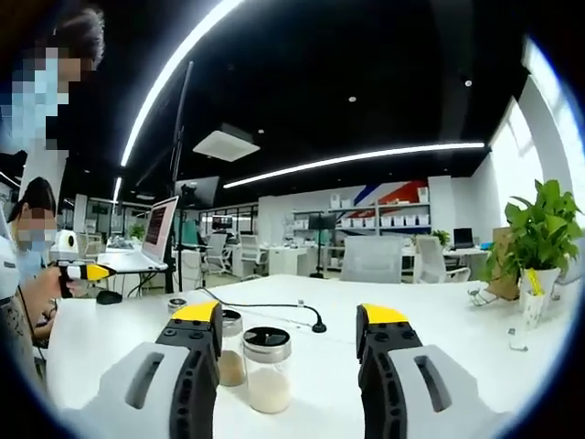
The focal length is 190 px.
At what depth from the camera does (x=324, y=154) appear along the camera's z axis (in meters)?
4.05

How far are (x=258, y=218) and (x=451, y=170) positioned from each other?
5.74 meters

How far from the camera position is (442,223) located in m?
3.55

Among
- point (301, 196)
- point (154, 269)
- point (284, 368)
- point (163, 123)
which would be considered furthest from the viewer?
point (301, 196)

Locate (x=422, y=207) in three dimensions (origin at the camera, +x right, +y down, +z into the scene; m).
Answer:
(3.314, -0.285, 4.004)

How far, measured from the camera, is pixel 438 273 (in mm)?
1302

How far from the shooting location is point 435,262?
4.504 ft

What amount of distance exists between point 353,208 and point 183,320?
17.607 ft

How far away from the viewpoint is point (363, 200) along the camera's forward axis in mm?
5108

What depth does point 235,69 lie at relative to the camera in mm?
1709

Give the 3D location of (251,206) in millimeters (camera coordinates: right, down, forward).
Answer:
(-1143, -365, 5645)

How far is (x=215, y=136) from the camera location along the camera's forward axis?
8.973 ft

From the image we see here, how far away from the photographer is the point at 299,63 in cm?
169.6

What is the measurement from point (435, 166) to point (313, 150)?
3.23 meters

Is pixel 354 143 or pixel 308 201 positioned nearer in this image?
pixel 354 143

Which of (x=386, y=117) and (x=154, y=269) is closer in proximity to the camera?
(x=154, y=269)

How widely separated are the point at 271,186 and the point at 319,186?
1.43 m

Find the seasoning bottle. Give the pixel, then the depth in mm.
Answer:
(268, 368), 159 mm
